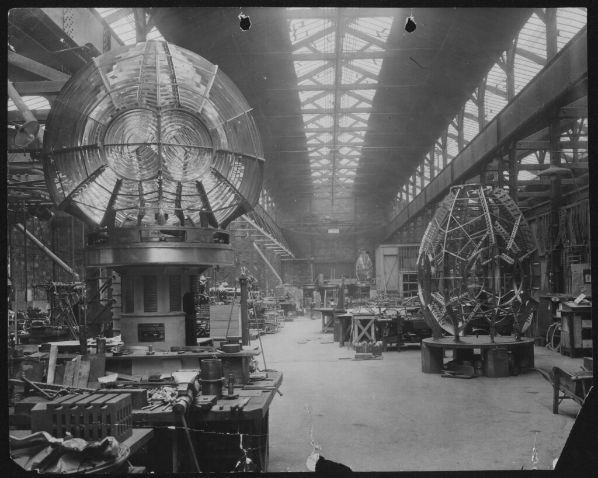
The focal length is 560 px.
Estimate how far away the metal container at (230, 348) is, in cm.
453.9
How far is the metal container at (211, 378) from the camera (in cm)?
408.6
